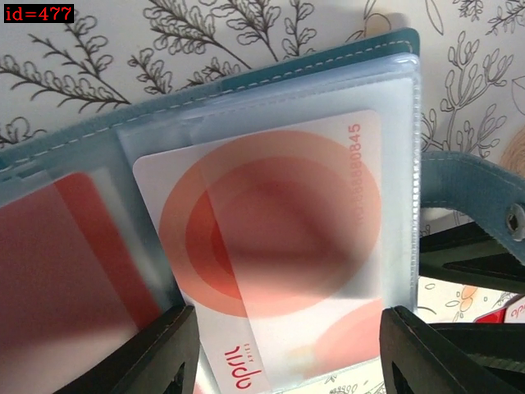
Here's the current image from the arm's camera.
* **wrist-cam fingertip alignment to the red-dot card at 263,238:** left 0 in, up 1 in
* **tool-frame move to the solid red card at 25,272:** left 2 in, up 1 in, back 1 in
